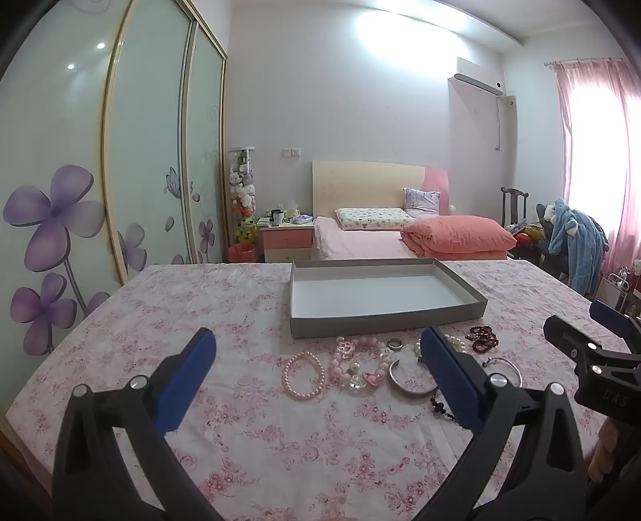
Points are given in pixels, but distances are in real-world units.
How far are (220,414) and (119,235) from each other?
999 millimetres

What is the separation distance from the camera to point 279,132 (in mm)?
2127

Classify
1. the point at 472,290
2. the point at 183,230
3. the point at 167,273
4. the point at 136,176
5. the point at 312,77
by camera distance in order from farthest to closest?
1. the point at 312,77
2. the point at 183,230
3. the point at 136,176
4. the point at 167,273
5. the point at 472,290

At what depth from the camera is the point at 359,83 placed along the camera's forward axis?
6.560 ft

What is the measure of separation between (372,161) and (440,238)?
4.431 ft

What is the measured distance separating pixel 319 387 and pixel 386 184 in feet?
7.74

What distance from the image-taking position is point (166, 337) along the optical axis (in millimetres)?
306

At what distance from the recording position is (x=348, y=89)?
6.619 feet

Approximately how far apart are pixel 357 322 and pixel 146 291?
436 millimetres

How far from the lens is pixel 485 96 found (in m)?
2.05

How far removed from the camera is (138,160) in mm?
886

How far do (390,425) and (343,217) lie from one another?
76.62 inches

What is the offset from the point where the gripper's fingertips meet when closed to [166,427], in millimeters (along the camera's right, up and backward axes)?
(-49, -19, 76)

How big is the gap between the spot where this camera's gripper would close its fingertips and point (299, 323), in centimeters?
19.4

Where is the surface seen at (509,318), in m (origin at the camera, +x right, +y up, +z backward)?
(0.344, -0.104, -0.339)

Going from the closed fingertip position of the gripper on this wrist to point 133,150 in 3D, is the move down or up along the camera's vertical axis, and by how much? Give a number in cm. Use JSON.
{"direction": "up", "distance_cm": 55.9}

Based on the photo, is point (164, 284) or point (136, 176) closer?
point (164, 284)

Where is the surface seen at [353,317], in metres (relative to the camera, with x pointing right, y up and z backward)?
(0.045, -0.074, -0.319)

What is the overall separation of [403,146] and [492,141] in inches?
53.58

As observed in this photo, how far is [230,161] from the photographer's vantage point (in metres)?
2.04

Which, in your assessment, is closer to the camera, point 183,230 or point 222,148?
point 183,230

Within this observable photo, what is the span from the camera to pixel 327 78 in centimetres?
196.1

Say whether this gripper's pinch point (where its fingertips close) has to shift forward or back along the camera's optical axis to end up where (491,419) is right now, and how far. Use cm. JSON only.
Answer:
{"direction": "back", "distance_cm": 8.6}

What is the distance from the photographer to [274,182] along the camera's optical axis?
7.516ft

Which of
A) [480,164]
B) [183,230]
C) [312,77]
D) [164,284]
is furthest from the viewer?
[480,164]

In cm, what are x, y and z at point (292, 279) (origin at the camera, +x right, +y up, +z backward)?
(-4.9, -3.1, -43.5)

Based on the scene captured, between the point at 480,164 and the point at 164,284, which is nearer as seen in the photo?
the point at 164,284
